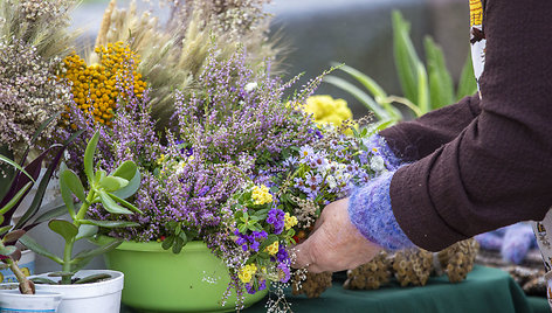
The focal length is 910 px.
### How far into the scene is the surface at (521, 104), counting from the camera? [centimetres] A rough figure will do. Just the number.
105

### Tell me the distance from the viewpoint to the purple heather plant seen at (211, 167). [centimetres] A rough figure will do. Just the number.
120

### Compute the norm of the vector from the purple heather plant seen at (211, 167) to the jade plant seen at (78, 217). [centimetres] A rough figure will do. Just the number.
19

